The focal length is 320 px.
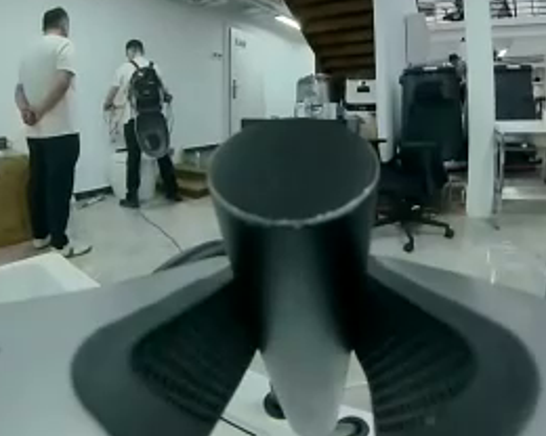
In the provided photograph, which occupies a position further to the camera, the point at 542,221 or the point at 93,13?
the point at 93,13

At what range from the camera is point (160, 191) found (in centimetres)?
373.5

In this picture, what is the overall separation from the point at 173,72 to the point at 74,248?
2898mm

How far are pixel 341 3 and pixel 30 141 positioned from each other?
12.437ft

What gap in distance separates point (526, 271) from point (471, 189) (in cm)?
101.1

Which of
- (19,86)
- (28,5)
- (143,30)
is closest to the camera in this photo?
(19,86)

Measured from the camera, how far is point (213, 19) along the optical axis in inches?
170.68

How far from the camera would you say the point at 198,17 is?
4091 mm

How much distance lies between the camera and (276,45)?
17.735 ft

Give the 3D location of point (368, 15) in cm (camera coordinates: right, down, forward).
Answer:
(127.8, -263.7, 347.8)

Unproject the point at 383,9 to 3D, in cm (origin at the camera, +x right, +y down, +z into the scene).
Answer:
(112.5, -205.9, 258.6)

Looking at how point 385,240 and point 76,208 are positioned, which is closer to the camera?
point 385,240

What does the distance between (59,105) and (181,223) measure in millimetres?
1415

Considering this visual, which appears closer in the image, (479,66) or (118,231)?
(479,66)

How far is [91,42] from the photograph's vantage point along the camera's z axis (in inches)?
118.14

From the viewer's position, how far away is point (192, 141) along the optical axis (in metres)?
4.708

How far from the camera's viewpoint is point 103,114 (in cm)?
344.5

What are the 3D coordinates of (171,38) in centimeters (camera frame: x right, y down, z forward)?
(-150.1, -239.2, 384.3)

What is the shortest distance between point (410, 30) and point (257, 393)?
4546mm

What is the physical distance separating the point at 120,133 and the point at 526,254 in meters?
4.056

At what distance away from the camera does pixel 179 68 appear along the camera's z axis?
412.8 cm

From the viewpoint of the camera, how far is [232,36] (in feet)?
15.181

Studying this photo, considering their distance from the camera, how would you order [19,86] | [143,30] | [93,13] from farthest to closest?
1. [143,30]
2. [93,13]
3. [19,86]
